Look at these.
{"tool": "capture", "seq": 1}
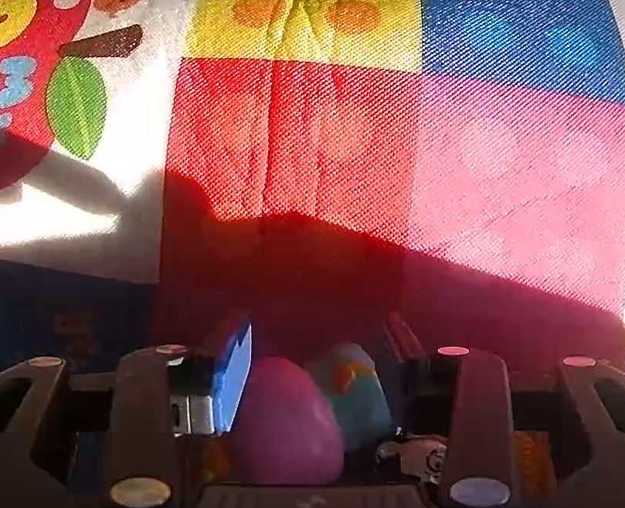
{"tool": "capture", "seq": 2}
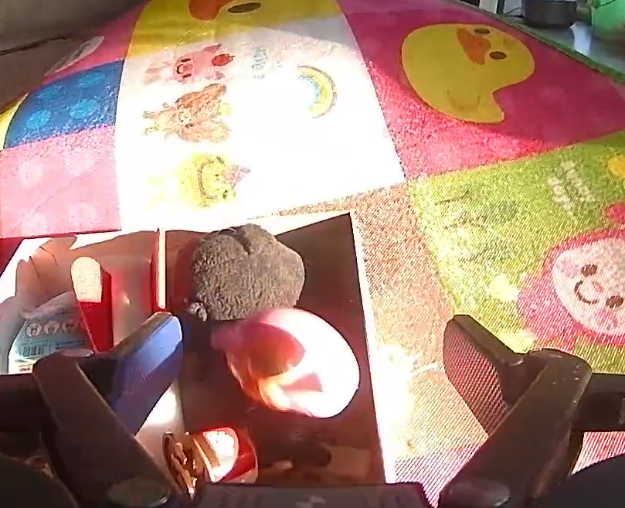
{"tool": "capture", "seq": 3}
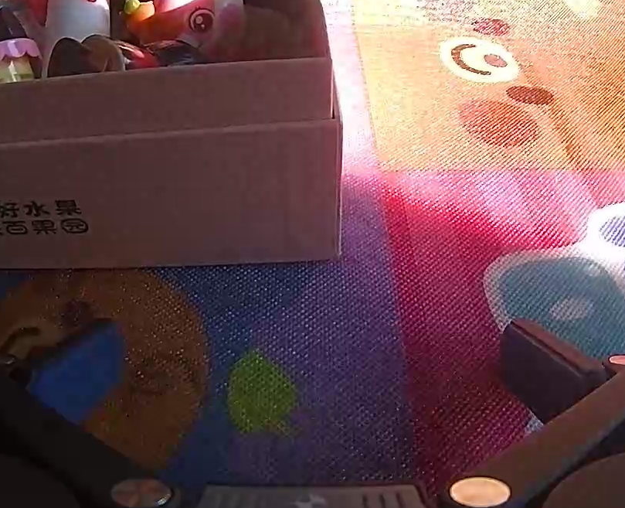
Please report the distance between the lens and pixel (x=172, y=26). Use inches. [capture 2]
It's 19.9 inches away.
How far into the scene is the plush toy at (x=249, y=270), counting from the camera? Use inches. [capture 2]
10.2 inches, roughly.
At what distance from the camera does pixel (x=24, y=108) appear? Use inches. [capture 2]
Roughly 17.3 inches.
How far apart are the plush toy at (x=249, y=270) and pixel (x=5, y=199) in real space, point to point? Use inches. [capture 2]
Roughly 9.9 inches in a straight line.
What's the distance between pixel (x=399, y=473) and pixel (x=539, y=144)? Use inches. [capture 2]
It's about 10.2 inches.
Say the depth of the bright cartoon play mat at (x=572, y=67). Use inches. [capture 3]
Approximately 10.9 inches.
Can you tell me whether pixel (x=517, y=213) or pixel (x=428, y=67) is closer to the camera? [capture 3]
Looks like pixel (x=517, y=213).
